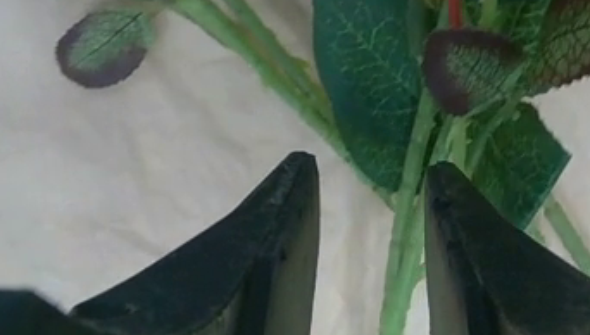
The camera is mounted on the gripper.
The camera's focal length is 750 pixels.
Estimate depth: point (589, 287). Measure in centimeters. 7.7
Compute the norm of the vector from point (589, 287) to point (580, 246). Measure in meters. 0.126
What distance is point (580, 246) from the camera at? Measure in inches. 7.7
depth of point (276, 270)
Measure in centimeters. 9.0
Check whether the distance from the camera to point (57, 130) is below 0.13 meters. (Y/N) N
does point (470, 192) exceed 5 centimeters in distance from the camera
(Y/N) Y
